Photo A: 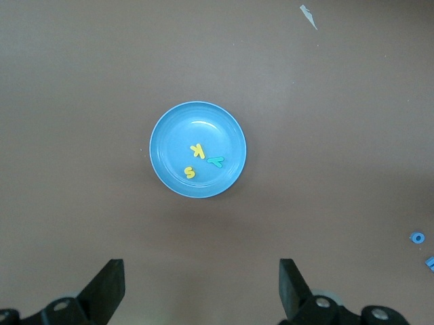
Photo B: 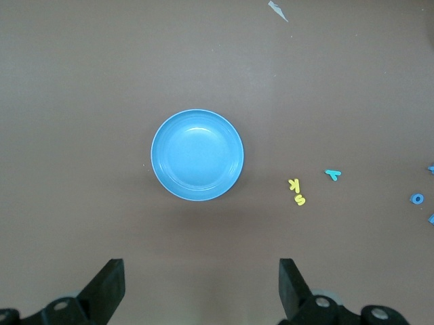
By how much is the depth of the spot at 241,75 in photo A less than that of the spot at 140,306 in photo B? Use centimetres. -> 12.0 centimeters
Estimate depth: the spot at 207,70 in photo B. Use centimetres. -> 55.7 centimeters
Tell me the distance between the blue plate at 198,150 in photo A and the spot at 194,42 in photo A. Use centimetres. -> 21.7 centimeters
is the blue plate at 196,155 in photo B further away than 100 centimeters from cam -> no
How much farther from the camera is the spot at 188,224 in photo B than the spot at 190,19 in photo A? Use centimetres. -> 9.5 centimeters
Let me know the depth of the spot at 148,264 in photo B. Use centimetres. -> 63.3 centimeters
